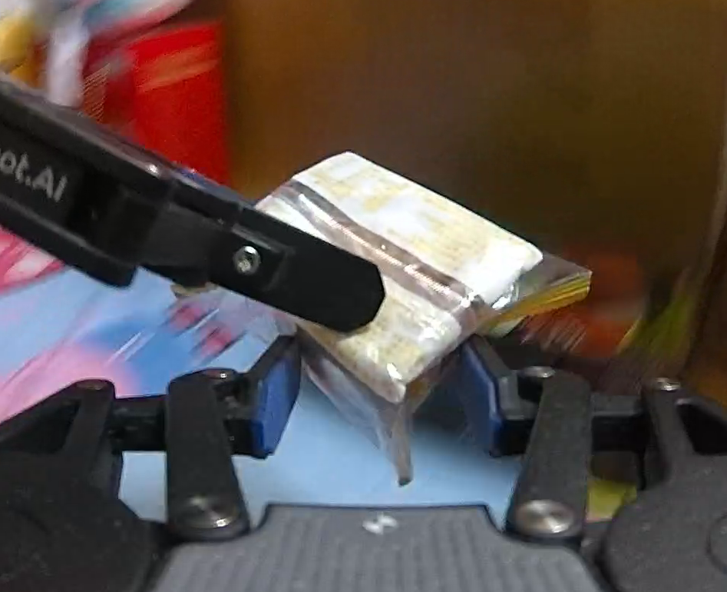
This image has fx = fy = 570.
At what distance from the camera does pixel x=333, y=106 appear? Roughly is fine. Roughly 45 centimeters from the viewpoint.
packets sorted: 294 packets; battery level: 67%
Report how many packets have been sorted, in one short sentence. 294 packets have been sorted.
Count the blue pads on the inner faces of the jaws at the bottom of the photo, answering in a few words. Two blue pads
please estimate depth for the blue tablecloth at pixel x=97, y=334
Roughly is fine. Roughly 39 centimeters.
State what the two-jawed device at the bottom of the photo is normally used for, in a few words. Gripping and holding objects
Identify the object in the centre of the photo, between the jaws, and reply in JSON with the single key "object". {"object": "clear plastic packet with white and yellowish contents"}
